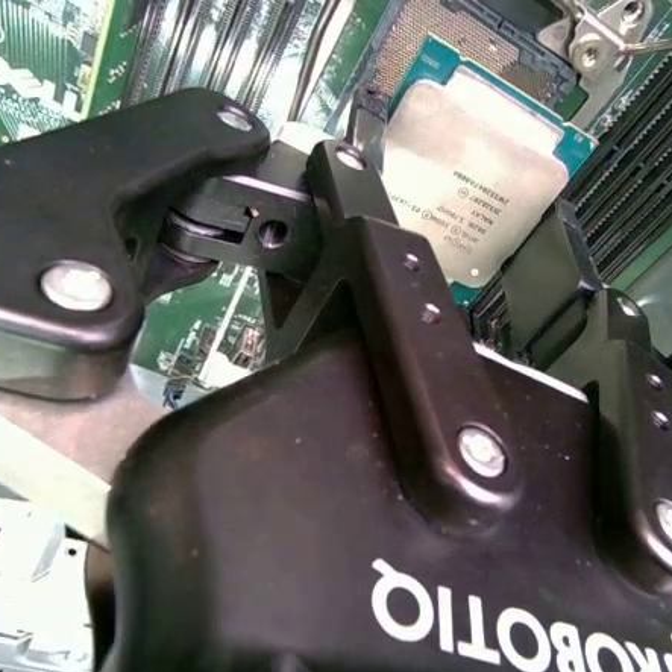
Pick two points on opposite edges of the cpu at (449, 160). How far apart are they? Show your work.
Actual span ≈ 4.1 cm
Endpoints: (391, 115), (534, 226)
Apparent span = √((534 − 391)² + (226 − 115)²) = 181 px
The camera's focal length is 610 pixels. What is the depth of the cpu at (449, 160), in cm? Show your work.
Depth = focal length × actual span ÷ apparent span = 610 × 4.1 ÷ 181 = 13.8 cm
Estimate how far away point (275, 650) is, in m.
0.04
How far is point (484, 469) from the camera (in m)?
0.06
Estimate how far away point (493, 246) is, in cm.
14.1
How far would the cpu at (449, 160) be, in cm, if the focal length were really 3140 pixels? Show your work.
Depth = focal length × actual span ÷ apparent span = 3140 × 4.1 ÷ 181 = 71.1 cm
